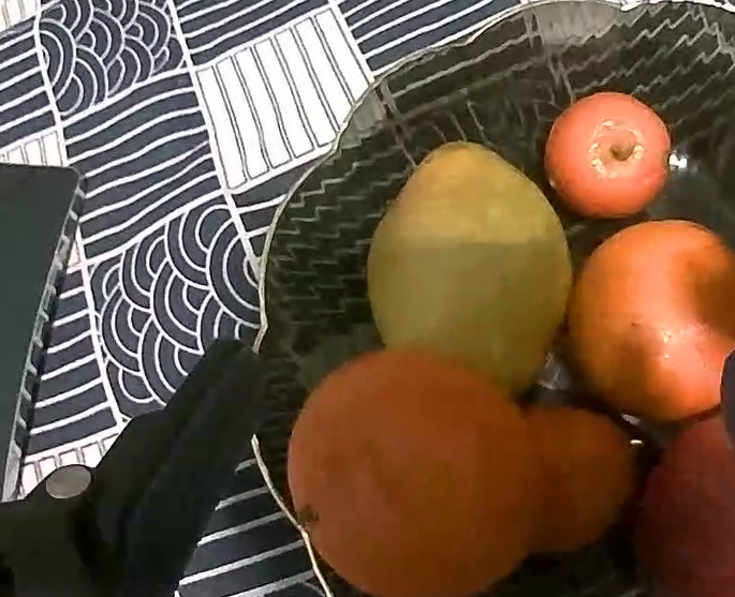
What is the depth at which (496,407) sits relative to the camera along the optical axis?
0.16 m

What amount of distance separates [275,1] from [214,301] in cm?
14.6

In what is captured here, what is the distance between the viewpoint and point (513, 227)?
0.604 feet

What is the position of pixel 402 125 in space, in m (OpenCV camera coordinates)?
(0.013, -0.066, 0.246)

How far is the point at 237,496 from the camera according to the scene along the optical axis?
0.717 ft

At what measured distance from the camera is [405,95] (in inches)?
9.65

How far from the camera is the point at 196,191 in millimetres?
264

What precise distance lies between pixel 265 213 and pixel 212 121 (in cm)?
5.5

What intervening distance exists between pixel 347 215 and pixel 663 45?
0.14 m

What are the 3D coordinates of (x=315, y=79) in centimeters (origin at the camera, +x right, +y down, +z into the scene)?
(-2.4, -9.2, 27.0)

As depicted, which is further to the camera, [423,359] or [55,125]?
[55,125]

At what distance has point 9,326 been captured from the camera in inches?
9.69

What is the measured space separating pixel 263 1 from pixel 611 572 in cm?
28.1

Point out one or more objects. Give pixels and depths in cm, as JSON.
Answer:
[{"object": "dark scalloped plate", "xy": [322, 195], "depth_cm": 21.4}, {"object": "yellow-green mango", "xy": [467, 265], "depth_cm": 18.1}]

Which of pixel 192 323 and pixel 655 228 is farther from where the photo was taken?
pixel 192 323

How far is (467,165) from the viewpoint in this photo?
195 millimetres

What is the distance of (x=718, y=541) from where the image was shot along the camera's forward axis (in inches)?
5.46
